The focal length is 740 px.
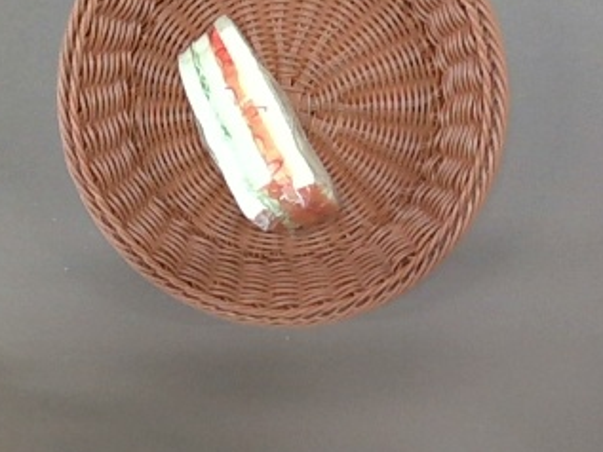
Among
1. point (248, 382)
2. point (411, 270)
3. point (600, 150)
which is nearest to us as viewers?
point (411, 270)

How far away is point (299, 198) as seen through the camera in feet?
1.423

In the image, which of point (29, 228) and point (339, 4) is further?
point (29, 228)

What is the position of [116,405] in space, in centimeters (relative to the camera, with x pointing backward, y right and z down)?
(-59.3, -15.1, 14.7)

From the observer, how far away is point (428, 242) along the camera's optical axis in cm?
50.7

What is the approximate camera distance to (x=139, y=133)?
0.542 metres

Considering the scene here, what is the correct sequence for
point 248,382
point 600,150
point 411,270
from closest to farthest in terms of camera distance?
point 411,270
point 600,150
point 248,382

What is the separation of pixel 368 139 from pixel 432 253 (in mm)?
96

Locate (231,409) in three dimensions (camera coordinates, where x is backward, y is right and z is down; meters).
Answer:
(-0.590, -0.057, 0.150)

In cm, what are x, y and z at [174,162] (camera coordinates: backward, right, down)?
(-54.4, -9.2, -4.5)

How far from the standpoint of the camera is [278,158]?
438 millimetres

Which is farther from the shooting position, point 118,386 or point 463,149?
point 118,386

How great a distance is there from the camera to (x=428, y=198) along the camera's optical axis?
0.527 meters

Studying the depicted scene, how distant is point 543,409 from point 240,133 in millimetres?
334

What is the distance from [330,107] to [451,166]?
0.095 m

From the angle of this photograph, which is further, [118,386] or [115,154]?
[118,386]

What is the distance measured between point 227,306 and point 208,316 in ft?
0.214

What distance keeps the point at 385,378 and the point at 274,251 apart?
138 millimetres

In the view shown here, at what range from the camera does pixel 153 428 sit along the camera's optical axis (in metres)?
0.595

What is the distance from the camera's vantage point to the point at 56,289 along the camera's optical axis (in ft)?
1.889

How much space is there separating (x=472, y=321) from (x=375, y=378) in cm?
8.9

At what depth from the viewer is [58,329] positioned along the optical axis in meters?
0.582

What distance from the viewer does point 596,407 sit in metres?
0.581
